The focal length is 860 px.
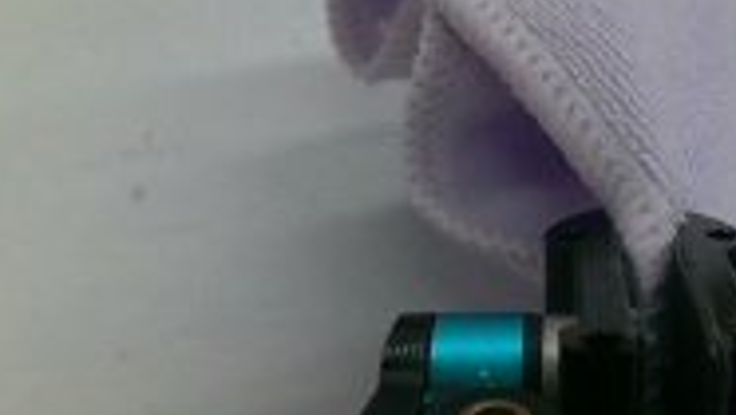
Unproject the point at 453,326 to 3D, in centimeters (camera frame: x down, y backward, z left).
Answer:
(1.2, -8.4, -0.8)

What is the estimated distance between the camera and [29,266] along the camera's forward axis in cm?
14.3

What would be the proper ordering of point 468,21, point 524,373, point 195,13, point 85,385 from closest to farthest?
point 524,373, point 468,21, point 85,385, point 195,13

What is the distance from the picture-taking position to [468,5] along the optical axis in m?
0.109

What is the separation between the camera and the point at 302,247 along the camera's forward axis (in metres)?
0.150

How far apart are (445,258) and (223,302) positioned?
3.7 cm

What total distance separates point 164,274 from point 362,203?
0.035 metres

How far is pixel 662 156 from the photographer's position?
0.107m

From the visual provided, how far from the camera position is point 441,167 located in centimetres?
13.1

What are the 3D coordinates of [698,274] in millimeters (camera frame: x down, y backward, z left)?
(7, -84, -34)

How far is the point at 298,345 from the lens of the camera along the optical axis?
0.139 meters

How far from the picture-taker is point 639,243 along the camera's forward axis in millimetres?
94

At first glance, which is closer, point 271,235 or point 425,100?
point 425,100

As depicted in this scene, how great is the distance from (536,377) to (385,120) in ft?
0.316

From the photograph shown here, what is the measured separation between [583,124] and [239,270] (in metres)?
0.068

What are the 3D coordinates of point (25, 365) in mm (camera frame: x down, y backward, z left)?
(23, -134, 47)

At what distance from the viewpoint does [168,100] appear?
0.167m

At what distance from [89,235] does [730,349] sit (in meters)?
0.107

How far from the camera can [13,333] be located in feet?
0.448

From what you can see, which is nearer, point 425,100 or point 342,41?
point 425,100

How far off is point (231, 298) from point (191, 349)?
0.41 inches

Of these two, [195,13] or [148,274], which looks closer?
[148,274]

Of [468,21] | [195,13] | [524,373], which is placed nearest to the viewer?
[524,373]
